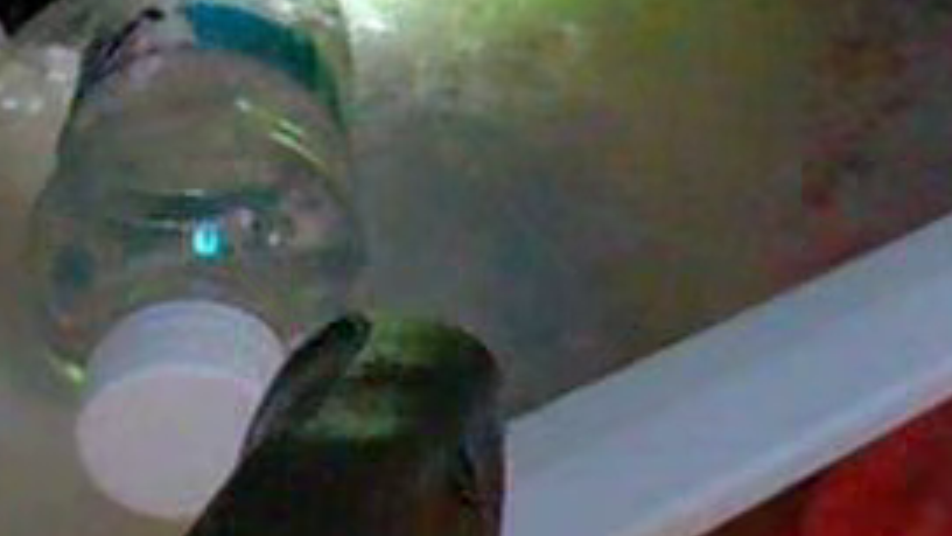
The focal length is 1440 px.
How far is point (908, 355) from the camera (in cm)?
25.8
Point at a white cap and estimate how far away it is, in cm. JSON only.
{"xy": [180, 373], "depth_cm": 20.5}
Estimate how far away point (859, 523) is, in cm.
37.0
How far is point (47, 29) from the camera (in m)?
0.328
